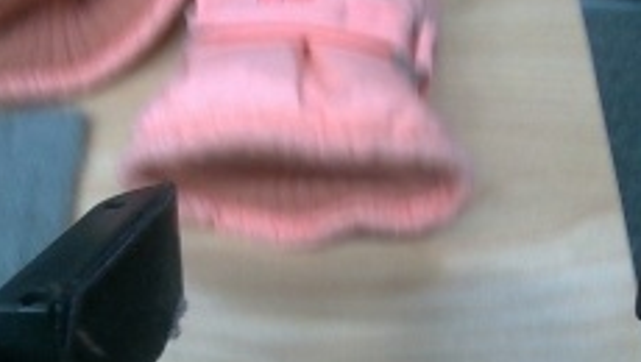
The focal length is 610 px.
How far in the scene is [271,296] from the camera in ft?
0.59

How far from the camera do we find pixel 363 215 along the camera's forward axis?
173 millimetres

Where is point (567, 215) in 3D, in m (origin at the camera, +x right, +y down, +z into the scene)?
(0.079, 0.011, 0.190)

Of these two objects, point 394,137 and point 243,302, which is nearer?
point 394,137

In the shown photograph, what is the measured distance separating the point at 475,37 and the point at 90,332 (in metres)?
0.21

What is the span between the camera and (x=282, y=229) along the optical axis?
18.5 centimetres

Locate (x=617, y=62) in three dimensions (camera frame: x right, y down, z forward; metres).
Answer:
(0.516, -0.206, 1.029)

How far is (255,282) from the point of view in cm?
18.3

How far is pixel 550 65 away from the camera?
230 millimetres

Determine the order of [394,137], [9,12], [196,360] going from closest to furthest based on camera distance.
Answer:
[394,137]
[196,360]
[9,12]

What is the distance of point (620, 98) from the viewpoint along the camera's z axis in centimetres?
98.1

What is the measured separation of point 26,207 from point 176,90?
0.07 meters

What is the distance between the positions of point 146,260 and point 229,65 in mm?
89

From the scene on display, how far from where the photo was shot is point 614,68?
102.3 centimetres

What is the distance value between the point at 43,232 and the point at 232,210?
0.193ft

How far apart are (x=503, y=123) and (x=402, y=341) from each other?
9.0 cm

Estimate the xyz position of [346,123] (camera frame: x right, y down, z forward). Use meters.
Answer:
(0.007, -0.014, 0.149)

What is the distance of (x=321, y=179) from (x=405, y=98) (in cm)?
3.4

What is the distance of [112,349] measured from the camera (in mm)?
74

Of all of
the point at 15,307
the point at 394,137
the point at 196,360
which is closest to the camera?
the point at 15,307

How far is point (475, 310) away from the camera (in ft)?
0.57

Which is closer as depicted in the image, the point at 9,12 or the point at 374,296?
the point at 374,296

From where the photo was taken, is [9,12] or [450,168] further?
[9,12]
